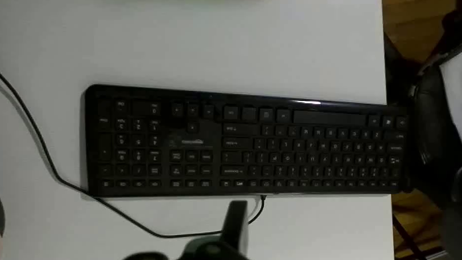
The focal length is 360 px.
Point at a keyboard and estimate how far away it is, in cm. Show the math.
Location: (178, 142)
Opposite edges: (86, 140), (405, 140)
Apparent span = 405 - 86 = 319 px
Actual span ≈ 44.2 cm
Distance = focal length * actual span / apparent span = 360 * 44.2 / 319 = 49.9 cm
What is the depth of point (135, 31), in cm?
42.6
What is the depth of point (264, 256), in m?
0.568
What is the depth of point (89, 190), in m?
0.453
